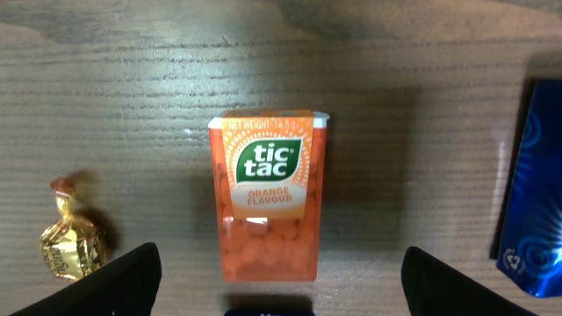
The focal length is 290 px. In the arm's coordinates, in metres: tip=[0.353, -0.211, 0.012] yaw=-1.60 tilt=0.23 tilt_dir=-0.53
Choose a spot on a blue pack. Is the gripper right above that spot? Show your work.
Blue pack: pixel (531, 219)
Where the gripper would land: (274, 250)
Gap right in the image ≈ 0.091 m
Gap up in the image ≈ 0.013 m
Image right, in the arm's axes = (cos(yaw), sin(yaw)) = (cos(-1.60), sin(-1.60)) = (-0.029, -1.000)
Image up, in the arm's axes = (-sin(yaw), cos(yaw)) = (1.000, -0.029)
Move = gap right × image right + gap up × image up = 0.091 × (-0.029, -1.000) + 0.013 × (1.000, -0.029) = (0.010, -0.091) m
New position = tip + move = (0.353, -0.211) + (0.010, -0.091) = (0.363, -0.302) m
Length of the move = √(0.010² + (-0.091)²) = 0.092 m
Lined up (within 0.02 m)? 0.092 ≥ 0.02, so no
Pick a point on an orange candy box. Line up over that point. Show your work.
Orange candy box: pixel (267, 206)
Where the gripper would land: (274, 250)
Gap right in the image ≈ -0.002 m
Gap up in the image ≈ 0.018 m
Image right, in the arm's axes = (cos(yaw), sin(yaw)) = (cos(-1.60), sin(-1.60)) = (-0.029, -1.000)
Image up, in the arm's axes = (-sin(yaw), cos(yaw)) = (1.000, -0.029)
Move = gap right × image right + gap up × image up = -0.002 × (-0.029, -1.000) + 0.018 × (1.000, -0.029) = (0.018, 0.001) m
New position = tip + move = (0.353, -0.211) + (0.018, 0.001) = (0.371, -0.210) m
Length of the move = √(0.018² + 0.001²) = 0.018 m
Lined up before the move (within 0.02 m)? 0.018 < 0.02, so yes
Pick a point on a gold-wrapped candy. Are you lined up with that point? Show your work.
Gold-wrapped candy: pixel (71, 239)
Where the gripper would land: (274, 250)
Gap right in the image ≈ -0.073 m
Gap up in the image ≈ 0.005 m
Image right, in the arm's axes = (cos(yaw), sin(yaw)) = (cos(-1.60), sin(-1.60)) = (-0.029, -1.000)
Image up, in the arm's axes = (-sin(yaw), cos(yaw)) = (1.000, -0.029)
Move = gap right × image right + gap up × image up = -0.073 × (-0.029, -1.000) + 0.005 × (1.000, -0.029) = (0.007, 0.073) m
New position = tip + move = (0.353, -0.211) + (0.007, 0.073) = (0.360, -0.138) m
Length of the move = √(0.007² + 0.073²) = 0.073 m
Lined up (within 0.02 m)? 0.073 ≥ 0.02, so no
